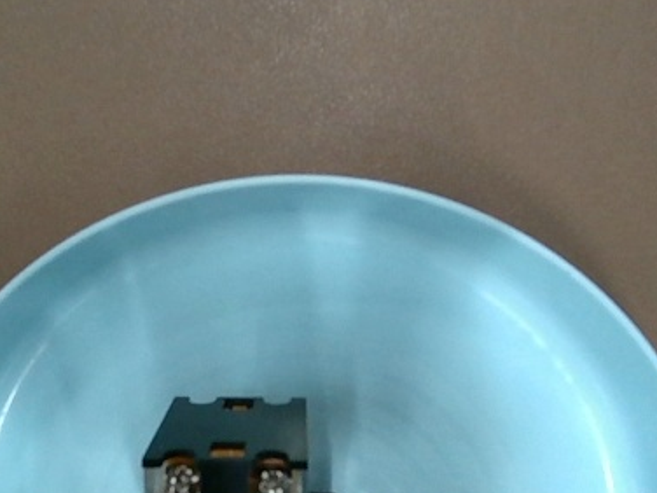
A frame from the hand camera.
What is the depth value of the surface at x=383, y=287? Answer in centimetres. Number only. 15.5
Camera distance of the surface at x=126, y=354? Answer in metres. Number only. 0.155
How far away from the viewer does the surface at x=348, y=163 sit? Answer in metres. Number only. 0.159
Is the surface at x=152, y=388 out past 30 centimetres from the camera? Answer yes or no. No.
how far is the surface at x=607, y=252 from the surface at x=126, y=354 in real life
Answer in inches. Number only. 4.5
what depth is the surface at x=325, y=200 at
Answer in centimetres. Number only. 14.7
